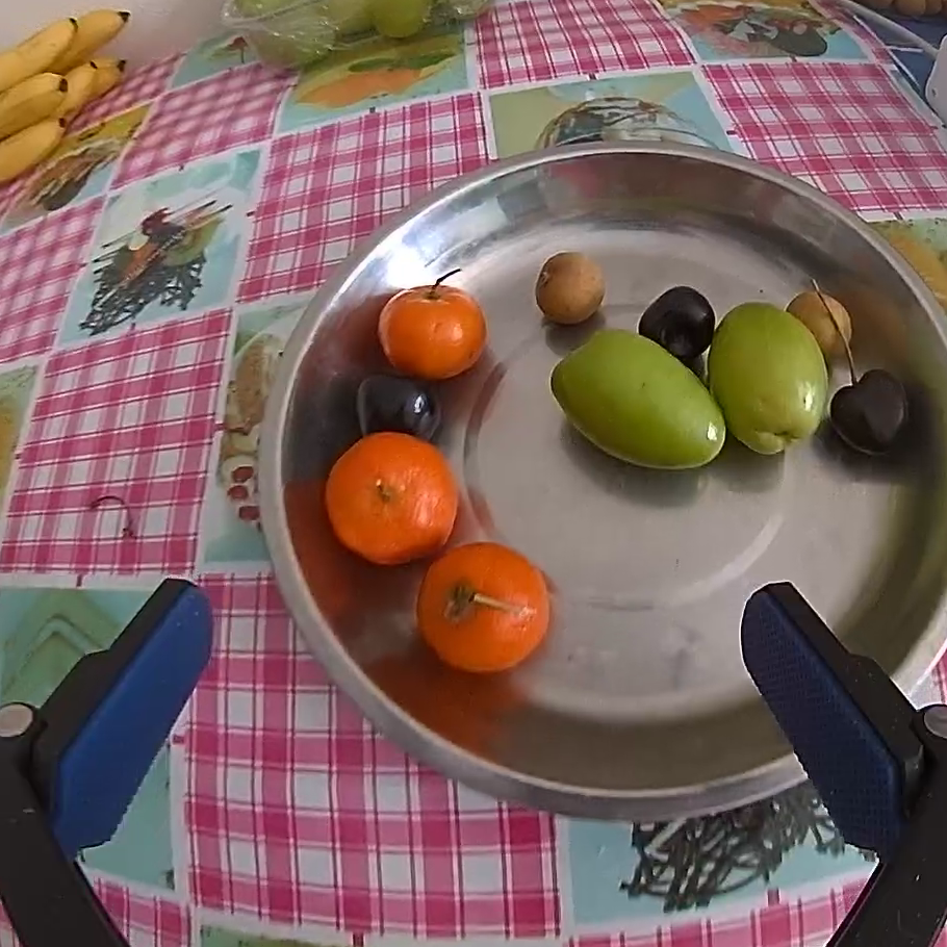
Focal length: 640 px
<question>Is the small round brown fruit at 572,285 less than 5 cm in width?</question>
<answer>Yep.</answer>
<question>Horizontal centring check: should the round steel dish at 636,712 move left or right, with the camera held still?</question>
<answer>Left.</answer>
<question>Please state whether the small round brown fruit at 572,285 is down or up from the round steel dish at 636,712 in the image frame.</question>
<answer>Up.</answer>
